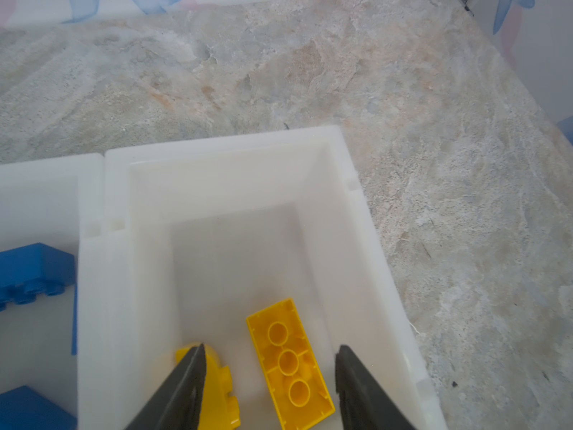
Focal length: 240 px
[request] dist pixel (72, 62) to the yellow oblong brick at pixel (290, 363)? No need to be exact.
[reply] I'd say 30 centimeters.
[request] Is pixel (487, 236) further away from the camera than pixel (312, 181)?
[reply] yes
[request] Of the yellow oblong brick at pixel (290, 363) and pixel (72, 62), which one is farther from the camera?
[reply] That would be pixel (72, 62).
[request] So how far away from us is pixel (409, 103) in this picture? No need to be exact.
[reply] It's 27 centimeters away.
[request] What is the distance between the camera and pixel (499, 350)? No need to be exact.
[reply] 20 centimeters or so.
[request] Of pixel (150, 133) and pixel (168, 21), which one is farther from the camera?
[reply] Pixel (168, 21) lies farther out.
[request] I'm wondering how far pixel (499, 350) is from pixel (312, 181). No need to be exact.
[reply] That's roughly 20 centimeters.
